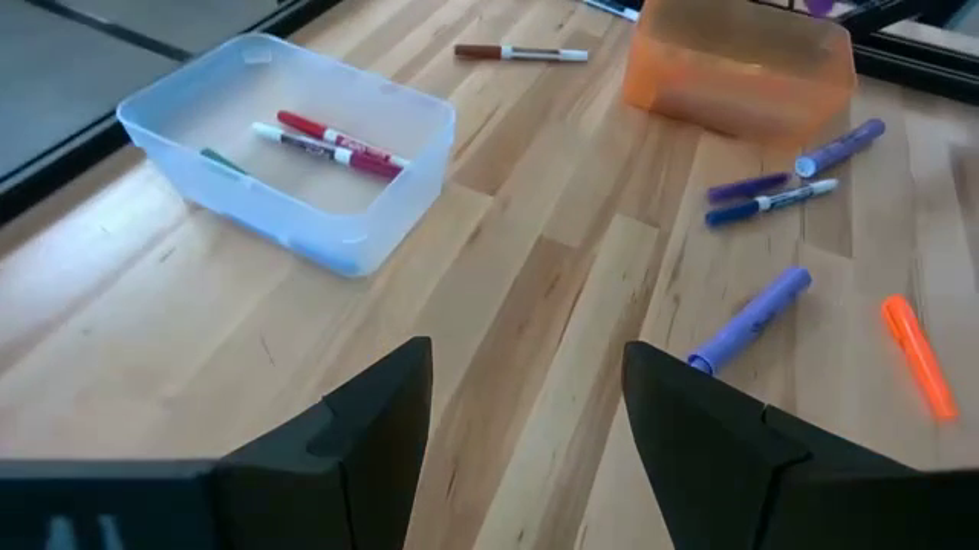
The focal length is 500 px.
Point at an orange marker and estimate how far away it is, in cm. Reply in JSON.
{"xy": [898, 313], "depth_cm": 33.1}
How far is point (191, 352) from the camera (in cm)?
28.3
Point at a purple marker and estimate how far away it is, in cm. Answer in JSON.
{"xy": [742, 329], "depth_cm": 30.7}
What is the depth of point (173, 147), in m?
0.289
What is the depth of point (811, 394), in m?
0.300
